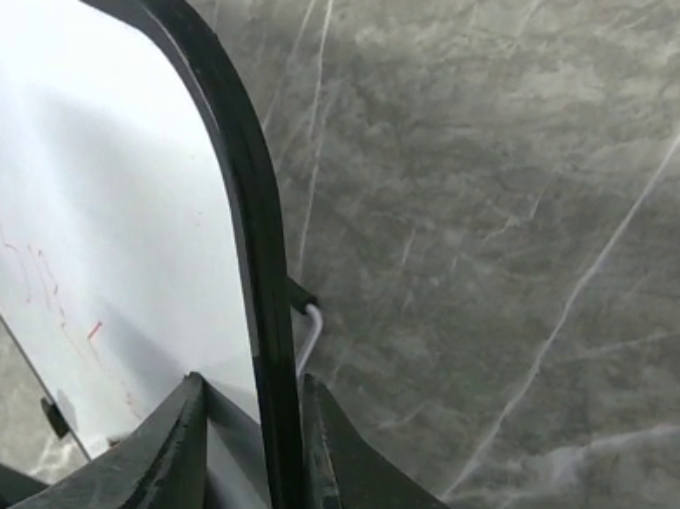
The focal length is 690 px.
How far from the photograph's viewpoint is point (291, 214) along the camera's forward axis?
13.80 inches

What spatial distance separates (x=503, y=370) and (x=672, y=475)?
0.216 ft

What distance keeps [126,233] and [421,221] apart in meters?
0.165

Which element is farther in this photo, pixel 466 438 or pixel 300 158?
pixel 300 158

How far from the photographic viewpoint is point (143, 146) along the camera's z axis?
12.7 centimetres

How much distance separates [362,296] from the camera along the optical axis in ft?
1.024

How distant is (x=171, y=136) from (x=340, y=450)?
0.059m

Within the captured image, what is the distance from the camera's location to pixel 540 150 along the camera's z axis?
264mm

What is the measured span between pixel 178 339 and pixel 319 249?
185 mm

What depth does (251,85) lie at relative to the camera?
38.6 cm

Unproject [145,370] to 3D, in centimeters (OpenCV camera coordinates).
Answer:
(-5.5, 3.3, 18.6)

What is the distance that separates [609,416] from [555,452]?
0.077 feet

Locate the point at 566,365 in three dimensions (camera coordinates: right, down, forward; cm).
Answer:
(7.9, 3.9, 24.5)

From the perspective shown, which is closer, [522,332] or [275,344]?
[275,344]

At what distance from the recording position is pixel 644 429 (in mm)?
224

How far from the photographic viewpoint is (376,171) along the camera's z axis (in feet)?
1.039

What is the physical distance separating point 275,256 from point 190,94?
2.9cm

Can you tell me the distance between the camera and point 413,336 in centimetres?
29.0

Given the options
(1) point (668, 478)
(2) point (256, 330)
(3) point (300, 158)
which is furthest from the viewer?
(3) point (300, 158)

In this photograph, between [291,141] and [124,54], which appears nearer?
[124,54]

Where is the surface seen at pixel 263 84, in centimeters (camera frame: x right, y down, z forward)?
(-4.2, -9.3, 38.0)

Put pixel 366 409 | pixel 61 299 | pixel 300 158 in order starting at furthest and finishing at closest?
1. pixel 300 158
2. pixel 366 409
3. pixel 61 299

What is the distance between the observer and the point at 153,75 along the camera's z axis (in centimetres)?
11.3
